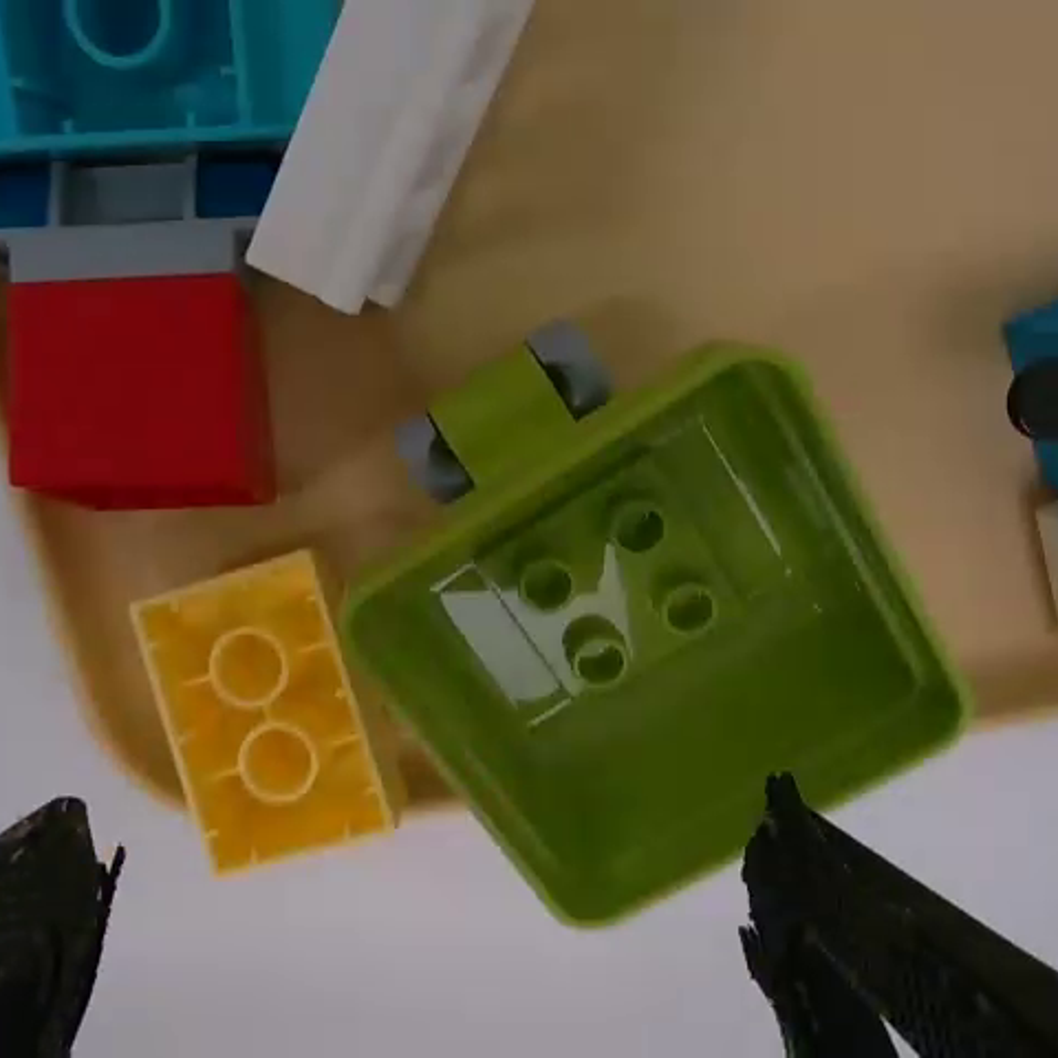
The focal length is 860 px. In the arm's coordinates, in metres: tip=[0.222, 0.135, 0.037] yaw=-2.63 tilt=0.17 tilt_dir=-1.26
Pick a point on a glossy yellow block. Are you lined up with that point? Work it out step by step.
Glossy yellow block: pixel (285, 776)
Going straight down, the gripper lands at: (408, 687)
Error right in the picture ~ -0.020 m
Error up in the picture ~ -0.017 m
Picture right, in the arm's axes = (cos(yaw), sin(yaw)) = (cos(-2.63), sin(-2.63)) = (-0.872, -0.490)
Picture up, in the arm's axes = (-sin(yaw), cos(yaw)) = (0.490, -0.872)
Move = error right * picture right + error up * picture up = -0.020 * (-0.872, -0.490) + (-0.017) * (0.490, -0.872) = (0.009, 0.025) m
Goal = tip + move = (0.222, 0.135) + (0.009, 0.025) = (0.231, 0.160) m
Length of the move = sqrt(0.009**2 + 0.025**2) = 0.027 m
Lined up (within 0.02 m)? 0.027 >= 0.02, so no
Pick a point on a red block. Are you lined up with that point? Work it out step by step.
Red block: pixel (137, 406)
Going straight down, the gripper lands at: (408, 687)
Error right in the picture ~ -0.038 m
Error up in the picture ~ 0.043 m
Picture right, in the arm's axes = (cos(yaw), sin(yaw)) = (cos(-2.63), sin(-2.63)) = (-0.872, -0.490)
Picture up, in the arm's axes = (-sin(yaw), cos(yaw)) = (0.490, -0.872)
Move = error right * picture right + error up * picture up = -0.038 * (-0.872, -0.490) + 0.043 * (0.490, -0.872) = (0.054, -0.019) m
Goal = tip + move = (0.222, 0.135) + (0.054, -0.019) = (0.276, 0.116) m
Length of the move = sqrt(0.054**2 + (-0.019)**2) = 0.057 m
Lined up (within 0.02 m)? 0.057 >= 0.02, so no
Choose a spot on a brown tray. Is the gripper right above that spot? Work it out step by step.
Brown tray: pixel (847, 186)
Going straight down, the gripper lands at: (408, 687)
Error right in the picture ~ 0.072 m
Error up in the picture ~ 0.074 m
Picture right, in the arm's axes = (cos(yaw), sin(yaw)) = (cos(-2.63), sin(-2.63)) = (-0.872, -0.490)
Picture up, in the arm's axes = (-sin(yaw), cos(yaw)) = (0.490, -0.872)
Move = error right * picture right + error up * picture up = 0.072 * (-0.872, -0.490) + 0.074 * (0.490, -0.872) = (-0.027, -0.100) m
Goal = tip + move = (0.222, 0.135) + (-0.027, -0.100) = (0.195, 0.035) m
Length of the move = sqrt((-0.027)**2 + (-0.100)**2) = 0.104 m
Lined up (within 0.02 m)? 0.104 >= 0.02, so no
